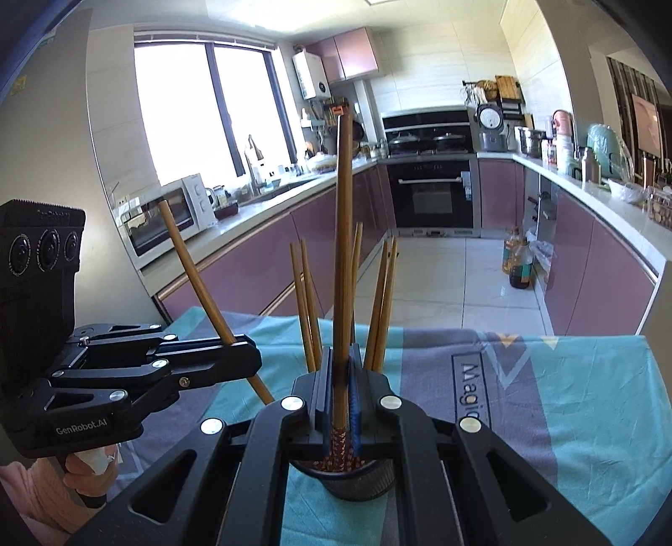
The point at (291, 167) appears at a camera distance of 2.03 m.
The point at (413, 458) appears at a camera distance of 0.05 m.
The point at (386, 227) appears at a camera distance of 2.40 m.
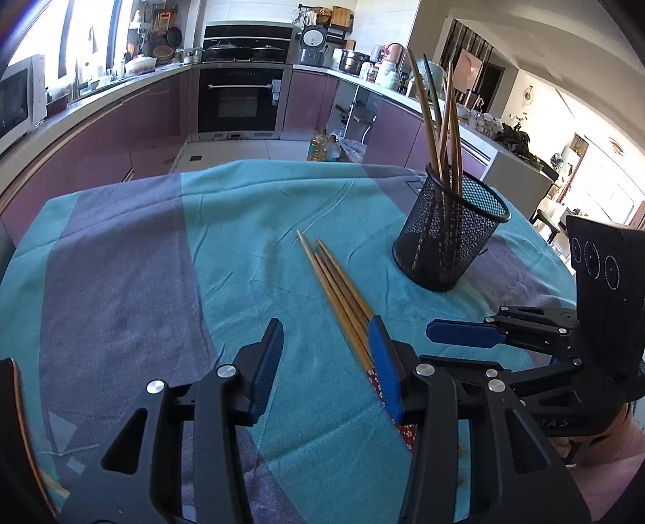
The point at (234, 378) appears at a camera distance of 0.07 m.
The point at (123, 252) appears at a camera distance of 0.16 m.
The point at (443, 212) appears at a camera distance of 0.18 m.
